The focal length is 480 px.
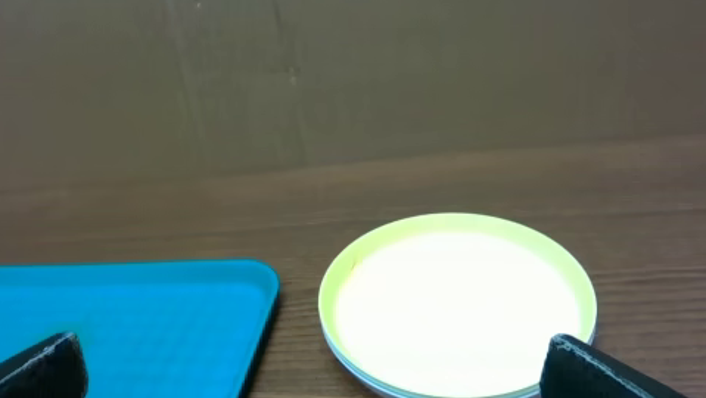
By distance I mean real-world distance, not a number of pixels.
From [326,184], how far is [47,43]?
43.7cm

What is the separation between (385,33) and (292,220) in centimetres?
24.9

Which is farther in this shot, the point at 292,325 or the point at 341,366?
the point at 292,325

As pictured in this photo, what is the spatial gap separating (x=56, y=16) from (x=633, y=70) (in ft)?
2.37

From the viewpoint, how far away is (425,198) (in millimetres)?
528

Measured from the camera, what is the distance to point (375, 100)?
23.97 inches

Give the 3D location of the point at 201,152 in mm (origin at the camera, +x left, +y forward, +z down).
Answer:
(219, 669, -67)

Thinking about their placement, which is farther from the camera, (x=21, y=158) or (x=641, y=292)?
(x=21, y=158)

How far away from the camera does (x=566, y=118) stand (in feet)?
1.95

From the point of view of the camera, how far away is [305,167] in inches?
25.58

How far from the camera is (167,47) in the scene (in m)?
0.60

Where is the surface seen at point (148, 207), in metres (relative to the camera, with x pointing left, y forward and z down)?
(0.270, 0.609, 0.011)

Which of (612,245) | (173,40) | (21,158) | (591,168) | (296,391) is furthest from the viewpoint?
(21,158)

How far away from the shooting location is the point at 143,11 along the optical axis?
1.921 feet

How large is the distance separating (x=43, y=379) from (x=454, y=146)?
1.922ft

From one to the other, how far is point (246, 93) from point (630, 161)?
45.7 cm

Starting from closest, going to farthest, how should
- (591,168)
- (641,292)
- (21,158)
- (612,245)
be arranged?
(641,292), (612,245), (591,168), (21,158)

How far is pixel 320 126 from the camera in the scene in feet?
2.07

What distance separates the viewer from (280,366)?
1.118 ft

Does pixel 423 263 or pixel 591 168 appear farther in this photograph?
pixel 591 168

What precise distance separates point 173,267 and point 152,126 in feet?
0.97

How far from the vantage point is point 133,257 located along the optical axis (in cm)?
50.2

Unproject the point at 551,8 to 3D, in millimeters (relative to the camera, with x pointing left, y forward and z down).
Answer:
(-218, 539, -211)
